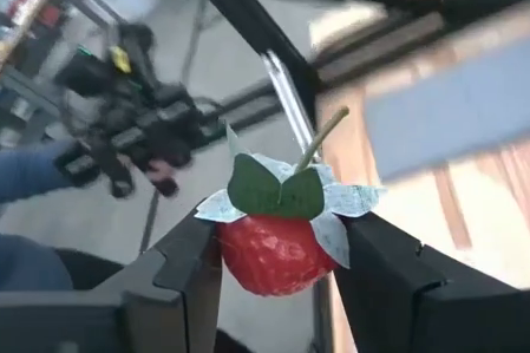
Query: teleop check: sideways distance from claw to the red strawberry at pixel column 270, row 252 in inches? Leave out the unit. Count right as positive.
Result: -0.1
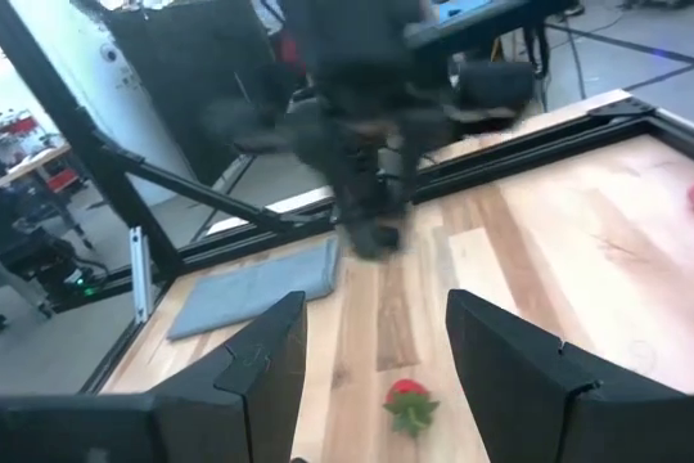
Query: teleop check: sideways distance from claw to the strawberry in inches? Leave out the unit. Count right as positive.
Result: 1.7
